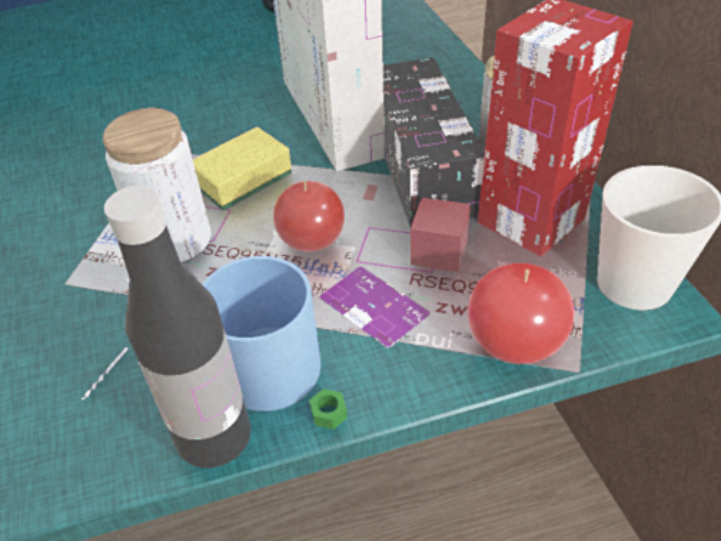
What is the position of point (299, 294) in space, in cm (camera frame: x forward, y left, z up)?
(56.1, 4.9, -1.9)

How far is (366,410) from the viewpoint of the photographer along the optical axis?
553 mm

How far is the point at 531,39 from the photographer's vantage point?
1.791 feet

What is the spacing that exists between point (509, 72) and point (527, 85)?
17 mm

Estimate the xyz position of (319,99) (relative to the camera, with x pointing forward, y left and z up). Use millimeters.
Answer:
(750, 44, 179)

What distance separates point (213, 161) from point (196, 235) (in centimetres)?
10.8

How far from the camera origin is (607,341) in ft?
1.94

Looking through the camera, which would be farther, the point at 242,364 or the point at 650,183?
the point at 650,183

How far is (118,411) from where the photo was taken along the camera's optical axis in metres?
0.56

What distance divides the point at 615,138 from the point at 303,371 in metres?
0.78

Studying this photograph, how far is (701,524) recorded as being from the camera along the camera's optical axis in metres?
1.18

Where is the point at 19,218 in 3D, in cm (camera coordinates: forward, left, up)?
(74.1, 36.9, 5.7)

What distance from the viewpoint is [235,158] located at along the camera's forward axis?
0.74 m

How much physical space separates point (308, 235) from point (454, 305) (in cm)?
14.3

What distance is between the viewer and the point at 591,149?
2.041ft

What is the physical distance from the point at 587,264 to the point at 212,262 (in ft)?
1.13

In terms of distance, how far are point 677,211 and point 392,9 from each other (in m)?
0.57

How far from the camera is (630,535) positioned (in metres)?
1.39

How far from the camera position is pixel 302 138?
0.82 m
